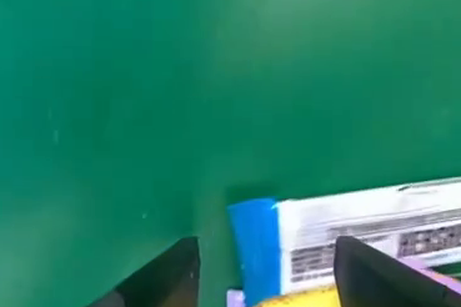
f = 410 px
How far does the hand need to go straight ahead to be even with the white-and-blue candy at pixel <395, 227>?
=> 0.4 in
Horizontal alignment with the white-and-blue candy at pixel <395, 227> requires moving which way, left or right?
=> right
